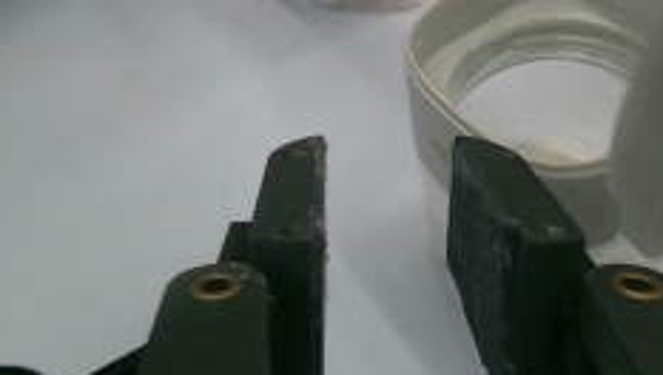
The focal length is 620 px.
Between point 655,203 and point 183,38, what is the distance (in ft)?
1.012

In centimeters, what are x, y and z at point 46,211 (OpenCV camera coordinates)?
(-13.8, 1.2, 30.3)

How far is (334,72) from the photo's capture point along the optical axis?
0.316 m

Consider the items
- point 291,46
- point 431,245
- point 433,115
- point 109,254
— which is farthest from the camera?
point 291,46

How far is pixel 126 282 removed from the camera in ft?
0.879

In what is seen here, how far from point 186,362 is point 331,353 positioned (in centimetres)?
17.6

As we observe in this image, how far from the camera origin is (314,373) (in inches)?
3.22

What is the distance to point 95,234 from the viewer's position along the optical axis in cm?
28.7

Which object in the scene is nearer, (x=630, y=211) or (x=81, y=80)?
(x=630, y=211)

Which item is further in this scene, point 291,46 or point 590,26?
point 291,46

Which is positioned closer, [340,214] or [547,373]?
[547,373]

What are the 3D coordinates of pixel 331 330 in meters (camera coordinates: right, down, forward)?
(0.000, 0.054, 0.234)

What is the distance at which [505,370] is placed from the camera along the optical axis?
8.0 cm

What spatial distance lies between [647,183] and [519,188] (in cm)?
2.5

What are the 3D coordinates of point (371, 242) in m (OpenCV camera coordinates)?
(0.016, 0.022, 0.253)

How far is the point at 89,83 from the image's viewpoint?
0.353 meters

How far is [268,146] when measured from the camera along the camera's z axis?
0.296 metres

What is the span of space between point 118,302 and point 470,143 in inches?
7.96

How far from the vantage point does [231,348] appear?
62mm

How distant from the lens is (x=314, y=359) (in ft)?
0.268

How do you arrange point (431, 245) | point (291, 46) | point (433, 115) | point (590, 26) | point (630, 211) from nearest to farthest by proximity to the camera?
1. point (630, 211)
2. point (433, 115)
3. point (590, 26)
4. point (431, 245)
5. point (291, 46)

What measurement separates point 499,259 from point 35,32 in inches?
15.52

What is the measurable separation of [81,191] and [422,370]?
188 millimetres
